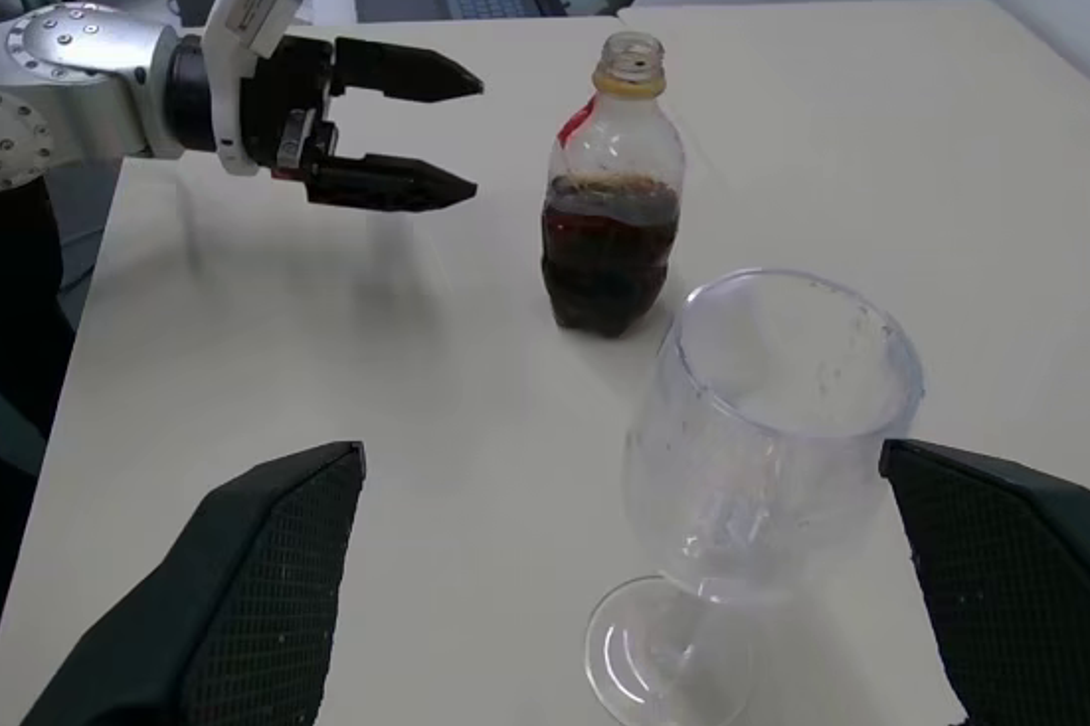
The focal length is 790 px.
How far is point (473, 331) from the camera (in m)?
0.425
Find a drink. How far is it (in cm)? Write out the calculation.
Location: (610, 226)
Edge pixels: (545, 255), (667, 255)
Apparent span = 667 - 545 = 122 px
Real span ≈ 6.1 cm
Depth = focal length * real span / apparent span = 790 * 6.1 / 122 = 39.5 cm
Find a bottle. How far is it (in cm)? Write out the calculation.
Location: (616, 173)
Edge pixels: (594, 332), (637, 32)
Apparent span = sqrt((637 - 594)^2 + (332 - 32)^2) = 303 px
Real span ≈ 14.8 cm
Depth = focal length * real span / apparent span = 790 * 14.8 / 303 = 38.6 cm
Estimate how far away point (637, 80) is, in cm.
33.5
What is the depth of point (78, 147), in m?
0.362
